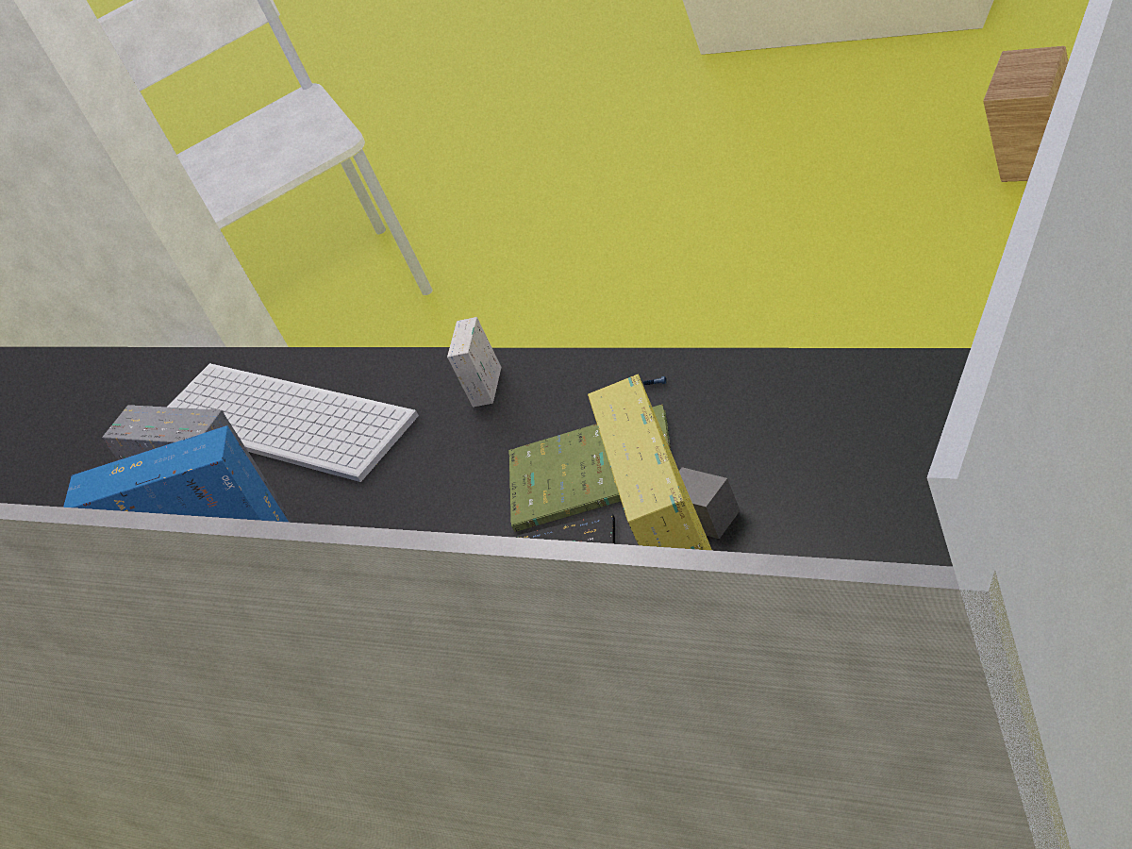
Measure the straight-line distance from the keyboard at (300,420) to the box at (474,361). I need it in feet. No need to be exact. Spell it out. One foot
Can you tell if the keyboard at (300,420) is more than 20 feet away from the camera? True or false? False
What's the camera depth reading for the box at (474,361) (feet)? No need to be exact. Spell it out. Seven feet
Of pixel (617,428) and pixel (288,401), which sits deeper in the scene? Pixel (288,401)
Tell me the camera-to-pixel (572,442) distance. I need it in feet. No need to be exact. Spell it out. Seven feet
